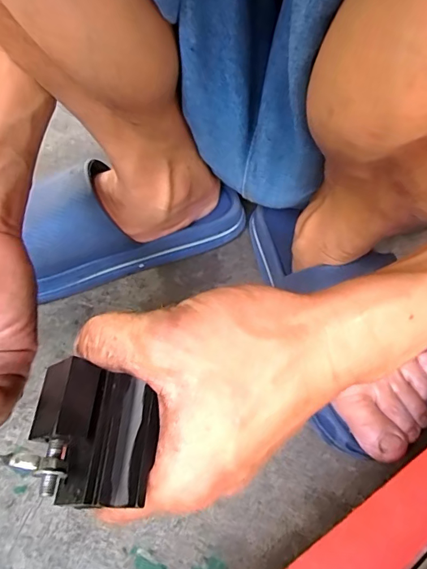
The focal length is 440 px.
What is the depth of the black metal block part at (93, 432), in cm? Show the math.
Edges: (79, 357), (79, 507)
Actual size ~ 5.9 cm
Size in the image = 507 - 357 = 150 px
Distance = focal length * actual size / size in the image = 440 * 5.9 / 150 = 17.3 cm
